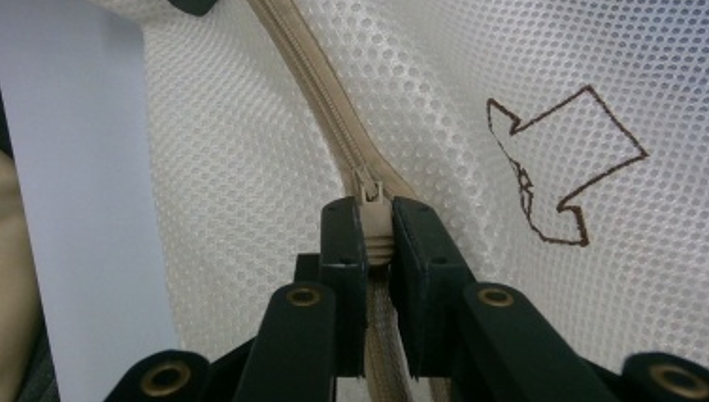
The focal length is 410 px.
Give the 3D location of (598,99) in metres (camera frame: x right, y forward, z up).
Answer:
(0.094, 0.161, 0.039)

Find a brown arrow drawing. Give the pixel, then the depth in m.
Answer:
[562, 168], 0.156 m

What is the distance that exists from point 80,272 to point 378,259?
125mm

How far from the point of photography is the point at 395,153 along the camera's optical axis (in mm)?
105

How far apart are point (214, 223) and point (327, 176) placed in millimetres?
39

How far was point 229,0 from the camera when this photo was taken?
145 mm

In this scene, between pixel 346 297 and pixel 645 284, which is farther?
pixel 645 284

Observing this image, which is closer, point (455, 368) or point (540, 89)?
point (455, 368)

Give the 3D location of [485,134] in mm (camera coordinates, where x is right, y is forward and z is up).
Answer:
(50, 161, 25)

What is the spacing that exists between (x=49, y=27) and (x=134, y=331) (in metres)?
0.152

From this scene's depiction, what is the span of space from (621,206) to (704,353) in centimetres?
5.2

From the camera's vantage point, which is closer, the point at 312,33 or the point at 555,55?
the point at 312,33

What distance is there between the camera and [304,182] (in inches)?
4.54

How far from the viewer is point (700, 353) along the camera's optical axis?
0.447 feet

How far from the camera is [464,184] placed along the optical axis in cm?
10.2

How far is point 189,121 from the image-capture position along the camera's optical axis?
13.6 cm

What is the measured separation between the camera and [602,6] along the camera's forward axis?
16.8 cm

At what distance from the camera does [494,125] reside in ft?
0.536
